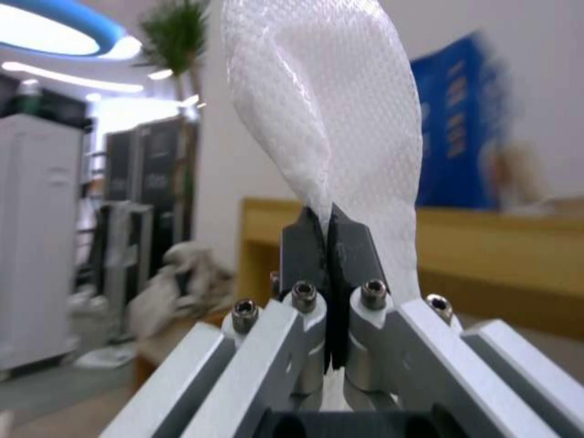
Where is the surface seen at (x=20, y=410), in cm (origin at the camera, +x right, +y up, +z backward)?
(-120.9, -63.4, -132.2)

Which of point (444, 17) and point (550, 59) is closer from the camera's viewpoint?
point (550, 59)

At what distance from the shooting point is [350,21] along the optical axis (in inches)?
5.94

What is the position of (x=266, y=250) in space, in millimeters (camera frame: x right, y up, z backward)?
(-91, -82, -1066)

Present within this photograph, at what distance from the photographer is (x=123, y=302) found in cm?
203.5

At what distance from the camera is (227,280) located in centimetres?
135.3

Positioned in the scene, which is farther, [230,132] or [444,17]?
[230,132]

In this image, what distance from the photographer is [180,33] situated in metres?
2.236

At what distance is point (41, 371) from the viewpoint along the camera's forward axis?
1612 mm

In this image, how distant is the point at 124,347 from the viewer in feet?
6.397

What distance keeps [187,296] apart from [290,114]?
1065mm

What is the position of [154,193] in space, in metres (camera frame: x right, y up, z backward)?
(-1.293, 0.194, -2.777)

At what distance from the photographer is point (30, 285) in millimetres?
1562

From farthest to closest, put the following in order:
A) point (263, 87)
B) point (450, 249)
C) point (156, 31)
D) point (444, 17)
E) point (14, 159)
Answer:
point (156, 31) > point (14, 159) > point (444, 17) > point (450, 249) > point (263, 87)

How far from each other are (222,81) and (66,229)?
3.639 feet

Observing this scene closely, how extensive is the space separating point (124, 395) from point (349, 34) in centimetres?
174.3

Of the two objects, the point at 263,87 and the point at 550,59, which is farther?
the point at 550,59

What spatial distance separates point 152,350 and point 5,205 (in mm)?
1130

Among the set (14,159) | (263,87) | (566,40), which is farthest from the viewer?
(14,159)

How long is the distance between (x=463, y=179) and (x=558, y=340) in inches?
22.31

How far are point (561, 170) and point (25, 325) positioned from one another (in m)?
2.364

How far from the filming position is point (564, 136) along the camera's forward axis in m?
0.873

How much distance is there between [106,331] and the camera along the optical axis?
6.604 feet
